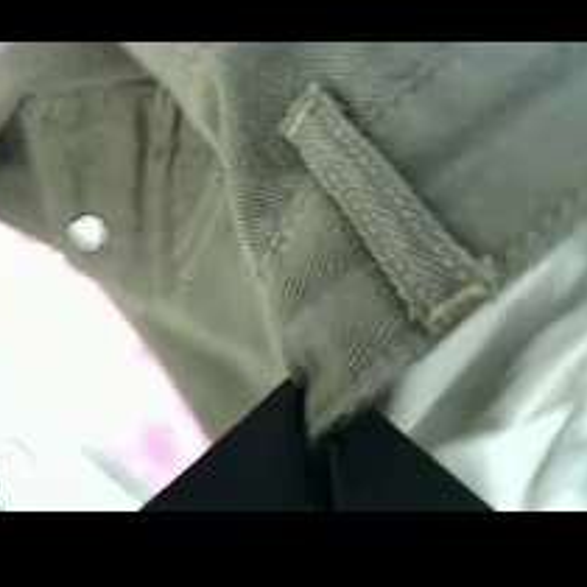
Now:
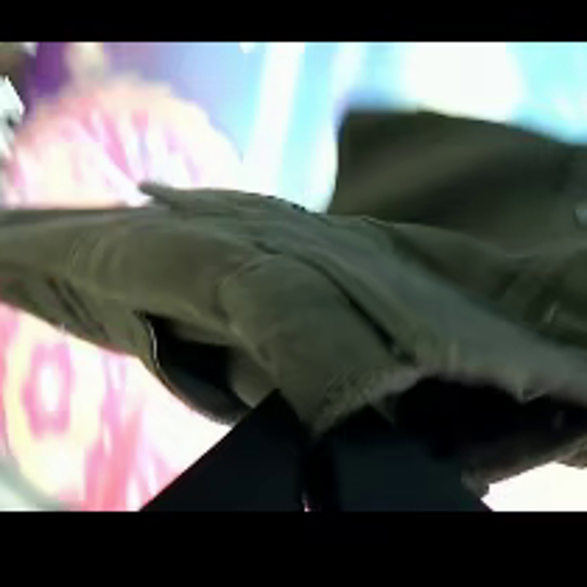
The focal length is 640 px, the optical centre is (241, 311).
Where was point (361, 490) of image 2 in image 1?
on the gripper
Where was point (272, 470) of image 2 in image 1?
on the gripper
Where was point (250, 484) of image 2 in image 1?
on the gripper
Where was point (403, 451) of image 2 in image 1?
on the gripper
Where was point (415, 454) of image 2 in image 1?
on the gripper
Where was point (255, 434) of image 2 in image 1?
on the gripper
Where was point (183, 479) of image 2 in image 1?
on the gripper
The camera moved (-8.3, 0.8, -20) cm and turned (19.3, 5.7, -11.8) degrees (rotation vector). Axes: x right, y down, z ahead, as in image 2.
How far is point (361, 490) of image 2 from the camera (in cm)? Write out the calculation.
In image 1: it moves with the camera, so can't triangulate
Depth by eye: about 10.8 cm
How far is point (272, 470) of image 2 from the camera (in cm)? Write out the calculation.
In image 1: it moves with the camera, so can't triangulate
Depth by eye: about 11.2 cm
